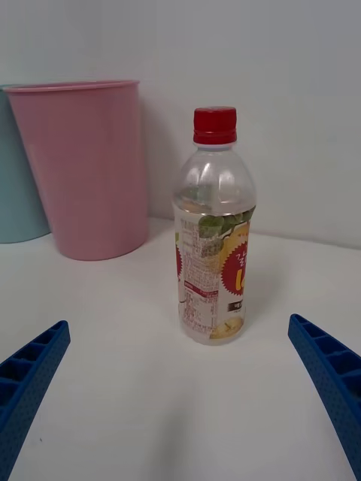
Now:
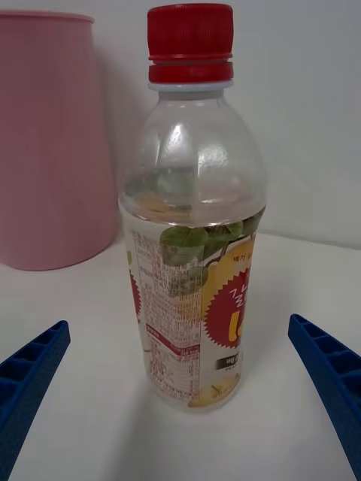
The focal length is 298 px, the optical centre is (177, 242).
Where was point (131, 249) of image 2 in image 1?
[179, 231]
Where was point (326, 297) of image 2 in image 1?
[307, 277]
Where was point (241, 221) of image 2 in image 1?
[241, 213]
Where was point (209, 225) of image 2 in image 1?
[224, 214]
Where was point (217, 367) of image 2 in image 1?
[229, 309]
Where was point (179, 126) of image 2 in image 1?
[209, 164]
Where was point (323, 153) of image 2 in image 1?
[305, 172]
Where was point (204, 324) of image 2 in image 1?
[221, 276]
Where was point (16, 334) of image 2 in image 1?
[84, 301]
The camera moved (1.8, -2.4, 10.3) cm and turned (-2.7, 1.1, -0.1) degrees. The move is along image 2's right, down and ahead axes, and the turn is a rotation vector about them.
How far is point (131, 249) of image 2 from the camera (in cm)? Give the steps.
In image 1: (179, 231)
Lens distortion: small
Without the rotation = (179, 231) rotated by (2.7, -1.1, 0.1) degrees = (173, 217)
Disparity in x = 173 - 131 = 42 px
Pixels from centre = 173 - 177 = -4 px
Depth = (focal length * move right - pixels from centre * move ahead) / disparity = (298 * 1.8 - (-4) * 10.3) / 42 = (536.4 - (-41.2)) / 42 = 577.6 / 42 = 13.8 cm
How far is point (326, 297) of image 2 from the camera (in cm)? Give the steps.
In image 1: (307, 277)
Lens distortion: small
Without the rotation = (307, 277) rotated by (2.7, -1.1, 0.1) degrees = (300, 263)
Disparity in y = 263 - 297 = -34 px
Pixels from centre = 263 - 242 = 21 px
Depth = (focal length * move down - pixels from centre * move ahead) / disparity = (298 * (-2.4) - 21 * 10.3) / (-34) = (-715.2 - 216.3) / (-34) = -931.5 / (-34) = 27.4 cm
